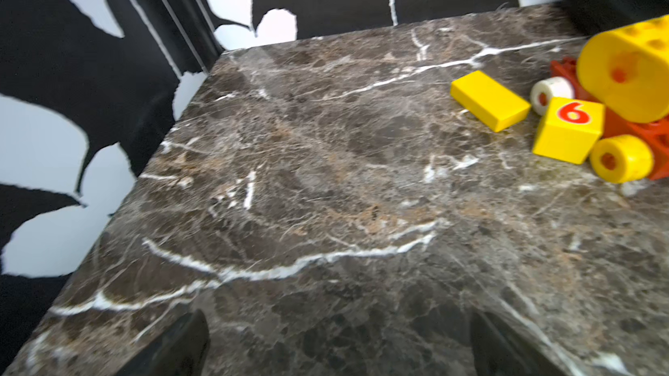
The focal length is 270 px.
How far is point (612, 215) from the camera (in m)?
0.164
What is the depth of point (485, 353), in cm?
8.7
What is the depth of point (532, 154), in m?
0.201
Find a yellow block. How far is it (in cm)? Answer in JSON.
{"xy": [496, 106], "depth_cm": 21.9}
